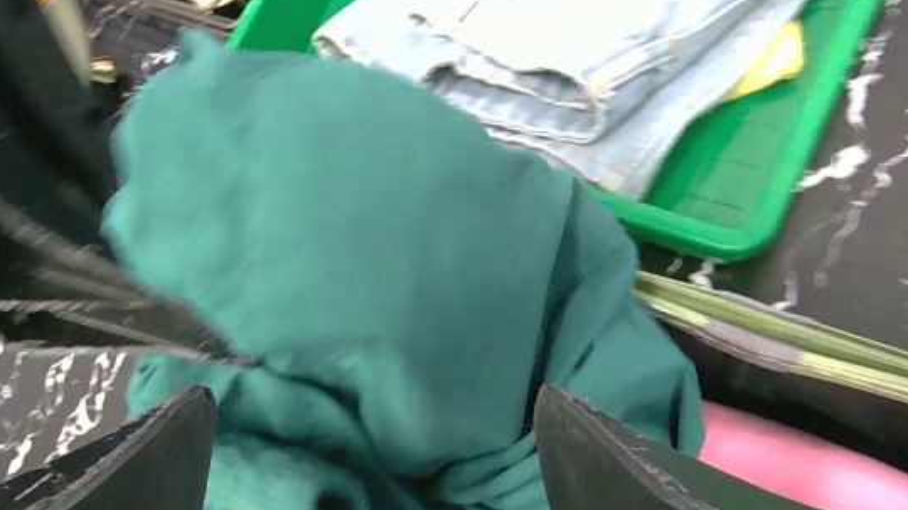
tcp to the soft yellow cloth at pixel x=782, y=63 along the approach axis, how far
I'd say 24.8 cm.
The soft yellow cloth sideways from the fingers: how far?
That's 21.9 cm to the right.
sideways offset the teal garment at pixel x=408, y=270 vs gripper
Just about 0.9 cm to the right.
If the hand keeps moving straight where it points, how far until the fingertips are level with the teal garment?
3.0 cm more.
